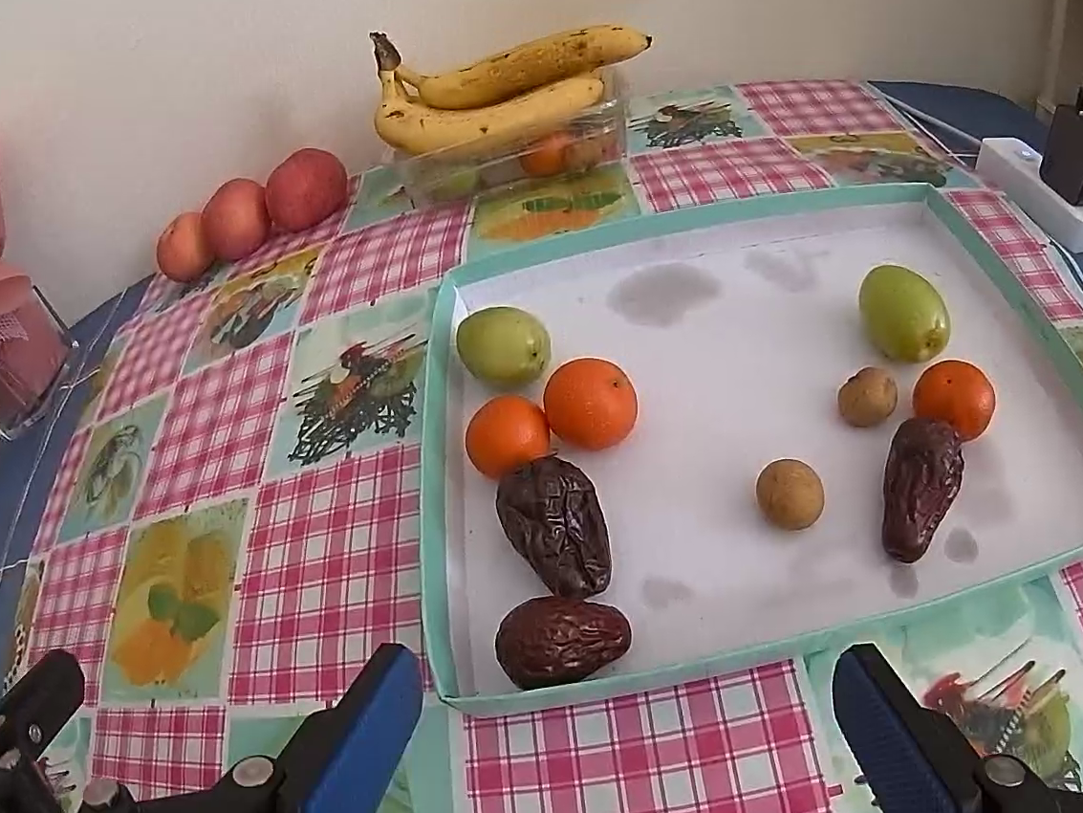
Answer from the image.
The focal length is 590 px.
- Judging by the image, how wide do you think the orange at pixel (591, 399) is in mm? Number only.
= 37
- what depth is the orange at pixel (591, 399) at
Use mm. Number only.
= 224
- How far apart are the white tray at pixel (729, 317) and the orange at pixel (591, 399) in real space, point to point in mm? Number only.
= 98
